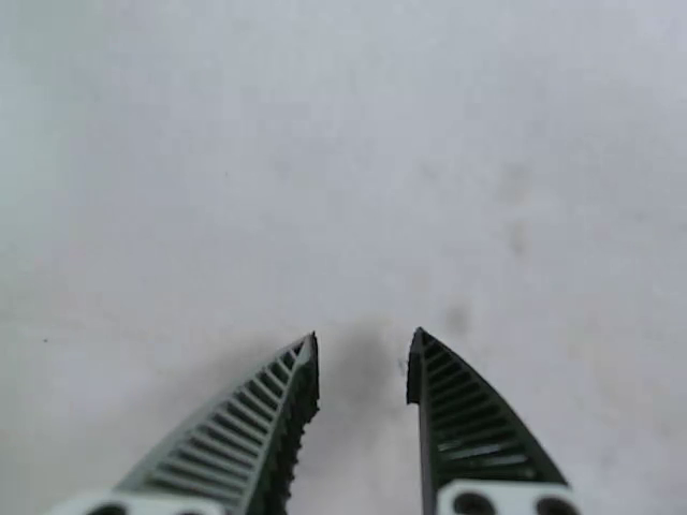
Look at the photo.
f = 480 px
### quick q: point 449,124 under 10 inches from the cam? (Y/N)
Y

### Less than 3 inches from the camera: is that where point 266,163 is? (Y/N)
N

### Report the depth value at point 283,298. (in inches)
6.6

